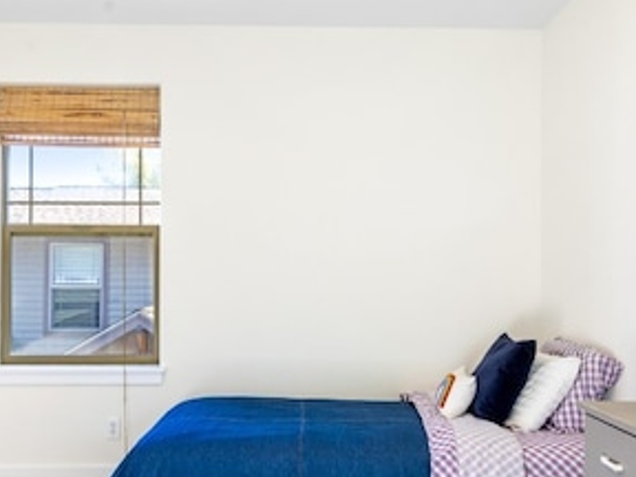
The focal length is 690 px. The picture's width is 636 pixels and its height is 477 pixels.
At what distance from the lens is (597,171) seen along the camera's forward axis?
10.2 feet

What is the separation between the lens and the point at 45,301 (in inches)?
151

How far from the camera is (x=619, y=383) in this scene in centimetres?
282

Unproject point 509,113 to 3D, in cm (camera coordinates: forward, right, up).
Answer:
(385, 105, 68)

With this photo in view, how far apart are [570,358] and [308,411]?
3.81ft

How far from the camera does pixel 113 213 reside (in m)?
3.89

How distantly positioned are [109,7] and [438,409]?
2549 mm

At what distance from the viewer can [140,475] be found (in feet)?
8.18

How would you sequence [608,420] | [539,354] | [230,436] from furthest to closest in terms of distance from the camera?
1. [539,354]
2. [230,436]
3. [608,420]

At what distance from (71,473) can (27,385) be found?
53cm

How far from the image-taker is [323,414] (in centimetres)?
303

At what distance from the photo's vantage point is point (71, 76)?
3.77 metres

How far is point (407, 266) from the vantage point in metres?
3.77

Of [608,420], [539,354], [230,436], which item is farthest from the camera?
[539,354]

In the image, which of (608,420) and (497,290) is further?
(497,290)

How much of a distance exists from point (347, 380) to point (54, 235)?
183 centimetres

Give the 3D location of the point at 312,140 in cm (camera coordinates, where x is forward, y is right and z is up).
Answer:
(381, -3, 53)

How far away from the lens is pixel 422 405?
3.21 meters

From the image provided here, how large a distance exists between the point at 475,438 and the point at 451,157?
172 cm

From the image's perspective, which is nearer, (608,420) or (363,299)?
(608,420)

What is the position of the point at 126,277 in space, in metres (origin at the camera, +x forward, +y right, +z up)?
(3.86, -1.07, -0.22)

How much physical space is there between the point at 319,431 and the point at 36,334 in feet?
6.40

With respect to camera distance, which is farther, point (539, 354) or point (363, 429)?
point (539, 354)
